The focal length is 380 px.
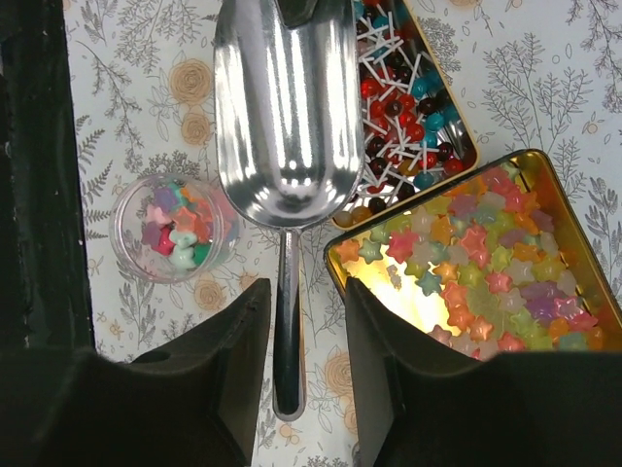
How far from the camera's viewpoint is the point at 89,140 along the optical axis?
0.344 meters

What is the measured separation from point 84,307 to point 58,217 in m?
0.088

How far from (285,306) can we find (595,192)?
0.297 meters

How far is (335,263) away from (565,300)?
18.1 centimetres

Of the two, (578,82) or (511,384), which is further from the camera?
(578,82)

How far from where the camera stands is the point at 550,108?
303 mm

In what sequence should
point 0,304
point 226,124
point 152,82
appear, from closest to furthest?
point 226,124 → point 152,82 → point 0,304

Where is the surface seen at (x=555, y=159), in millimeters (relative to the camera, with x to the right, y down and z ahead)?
(197, -63, 305)

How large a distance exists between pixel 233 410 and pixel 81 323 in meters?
0.345

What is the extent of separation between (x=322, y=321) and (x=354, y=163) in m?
0.209

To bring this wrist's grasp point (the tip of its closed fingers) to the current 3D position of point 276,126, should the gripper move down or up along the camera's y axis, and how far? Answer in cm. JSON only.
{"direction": "up", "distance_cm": 6.1}

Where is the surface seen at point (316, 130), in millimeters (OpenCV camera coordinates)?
(2, -41, 145)

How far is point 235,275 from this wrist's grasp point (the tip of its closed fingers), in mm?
199

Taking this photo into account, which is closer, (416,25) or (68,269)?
(416,25)

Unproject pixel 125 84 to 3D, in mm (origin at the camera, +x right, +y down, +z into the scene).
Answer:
(-166, -137, 338)

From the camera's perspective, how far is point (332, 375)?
0.332 meters

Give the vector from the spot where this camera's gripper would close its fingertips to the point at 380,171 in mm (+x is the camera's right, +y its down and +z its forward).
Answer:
(56, -71, 152)

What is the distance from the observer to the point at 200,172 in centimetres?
33.6

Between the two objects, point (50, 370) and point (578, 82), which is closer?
point (50, 370)

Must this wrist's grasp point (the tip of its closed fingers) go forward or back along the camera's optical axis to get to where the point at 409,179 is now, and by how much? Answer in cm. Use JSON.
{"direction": "forward", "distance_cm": 15.8}

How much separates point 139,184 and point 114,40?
15.2cm

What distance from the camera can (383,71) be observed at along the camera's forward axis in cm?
29.7

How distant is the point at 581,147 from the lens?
30.2cm

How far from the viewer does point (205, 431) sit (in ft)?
0.202

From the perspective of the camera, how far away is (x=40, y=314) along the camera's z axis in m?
0.359

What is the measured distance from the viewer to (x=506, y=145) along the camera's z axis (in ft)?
1.010

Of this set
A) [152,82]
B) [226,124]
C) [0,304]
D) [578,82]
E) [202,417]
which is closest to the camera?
[202,417]
